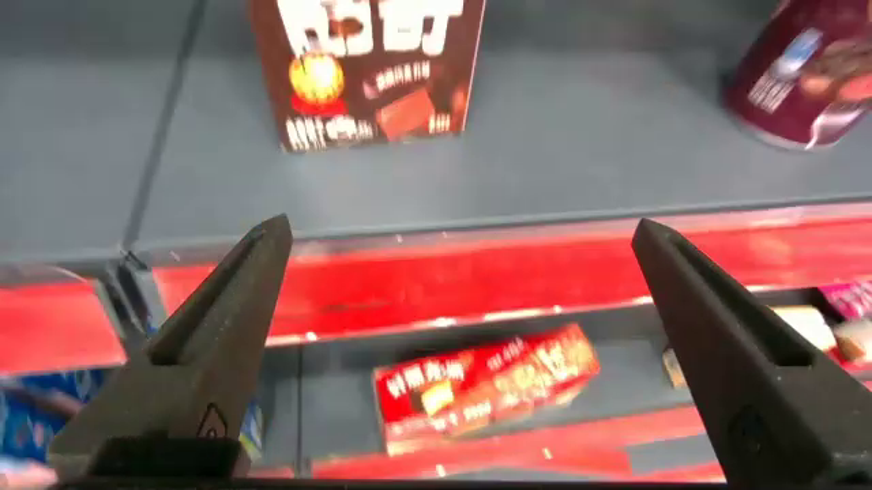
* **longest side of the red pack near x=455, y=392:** 242 millimetres
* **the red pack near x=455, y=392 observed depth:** 471 millimetres
